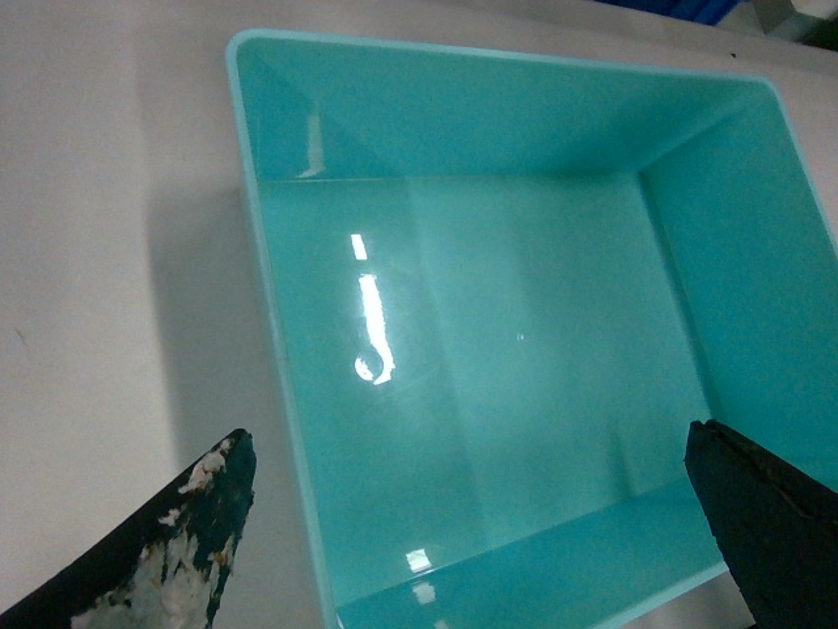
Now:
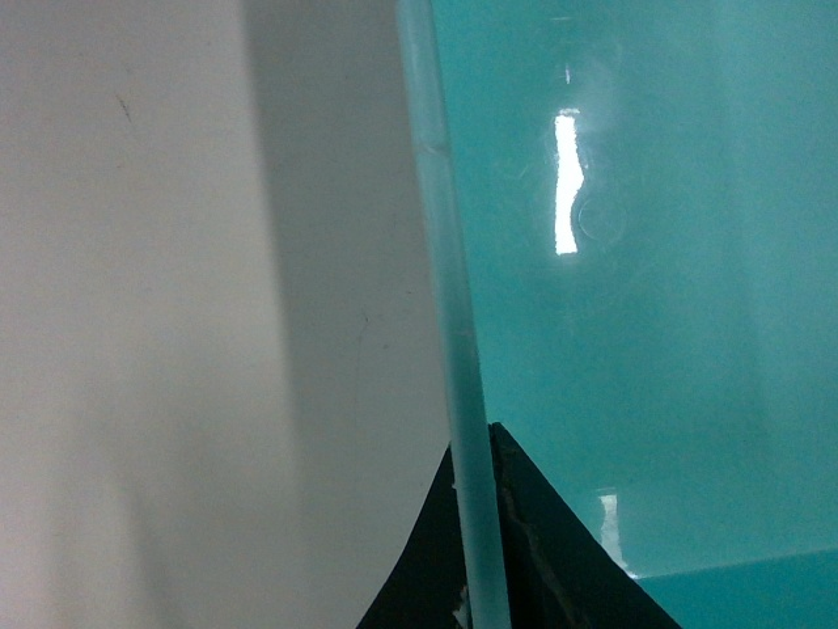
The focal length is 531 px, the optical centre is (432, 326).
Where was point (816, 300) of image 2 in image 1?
[482, 431]
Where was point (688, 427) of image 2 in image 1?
[419, 513]
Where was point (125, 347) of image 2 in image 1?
[17, 503]
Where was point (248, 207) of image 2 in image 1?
[126, 393]
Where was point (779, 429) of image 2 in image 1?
[470, 508]
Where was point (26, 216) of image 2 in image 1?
out of view
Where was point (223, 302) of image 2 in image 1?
[104, 461]
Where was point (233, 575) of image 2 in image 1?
out of view
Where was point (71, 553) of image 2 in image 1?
out of view
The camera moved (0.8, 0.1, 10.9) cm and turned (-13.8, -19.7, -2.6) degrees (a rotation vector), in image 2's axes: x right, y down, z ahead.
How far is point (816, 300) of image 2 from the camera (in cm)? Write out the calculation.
Same point in image 1: (482, 431)
Lens distortion: small
Corrected for the turn = (482, 431) rotated by (13.8, 19.7, 2.6) degrees = (676, 311)
Parallax in x = 676 - 816 = -140 px
Pixels from centre = 676 - 432 = 244 px
Depth = (focal length × move right - pixels from centre × move ahead) / parallax = (531 × 0.8 - 244 × 10.9) / (-140) = (424.8 - 2659.6) / (-140) = -2234.8 / (-140) = 16.0 cm
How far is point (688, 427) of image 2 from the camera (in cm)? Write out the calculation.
Same point in image 1: (419, 513)
Lens distortion: small
Corrected for the turn = (419, 513) rotated by (13.8, 19.7, 2.6) degrees = (598, 386)
Parallax in x = 598 - 688 = -90 px
Pixels from centre = 598 - 432 = 166 px
Depth = (focal length × move right - pixels from centre × move ahead) / parallax = (531 × 0.8 - 166 × 10.9) / (-90) = (424.8 - 1809.4) / (-90) = -1384.6 / (-90) = 15.4 cm
